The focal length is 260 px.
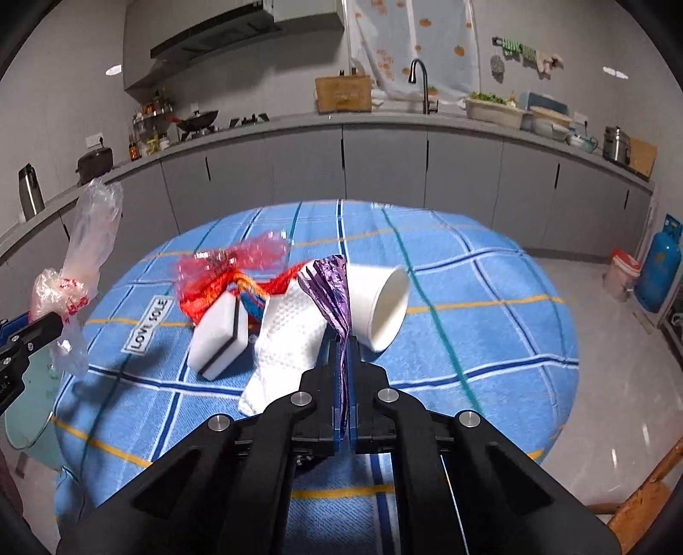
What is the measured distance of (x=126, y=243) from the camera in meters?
1.198

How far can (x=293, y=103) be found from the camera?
1569 mm

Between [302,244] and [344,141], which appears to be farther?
[344,141]

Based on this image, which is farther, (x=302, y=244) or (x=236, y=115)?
(x=236, y=115)

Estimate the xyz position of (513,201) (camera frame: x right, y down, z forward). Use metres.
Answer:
(0.997, -0.445, 1.212)

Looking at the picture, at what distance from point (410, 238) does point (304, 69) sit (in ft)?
5.912

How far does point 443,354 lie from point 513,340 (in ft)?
0.234

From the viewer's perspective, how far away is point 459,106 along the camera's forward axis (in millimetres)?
1420

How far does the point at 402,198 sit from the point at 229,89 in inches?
62.50

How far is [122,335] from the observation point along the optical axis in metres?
0.227

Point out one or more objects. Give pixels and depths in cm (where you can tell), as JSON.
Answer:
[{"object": "white tissue", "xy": [286, 337], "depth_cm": 18.5}, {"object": "blurred red wrapper", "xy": [231, 267], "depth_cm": 24.5}, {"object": "tipped paper cup", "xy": [380, 308]}, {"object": "purple foil wrapper", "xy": [329, 290], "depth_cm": 13.2}, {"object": "white sponge", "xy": [218, 337], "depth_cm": 17.9}]

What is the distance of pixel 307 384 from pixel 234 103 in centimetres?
219.5

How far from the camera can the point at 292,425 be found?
69 mm

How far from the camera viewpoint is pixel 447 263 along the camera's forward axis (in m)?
0.304

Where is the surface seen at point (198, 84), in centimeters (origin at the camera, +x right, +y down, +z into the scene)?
(-114.2, -160.7, 149.0)

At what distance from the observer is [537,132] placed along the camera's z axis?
40.66 inches

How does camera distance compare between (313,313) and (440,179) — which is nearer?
(313,313)

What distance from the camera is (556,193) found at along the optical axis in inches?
43.52
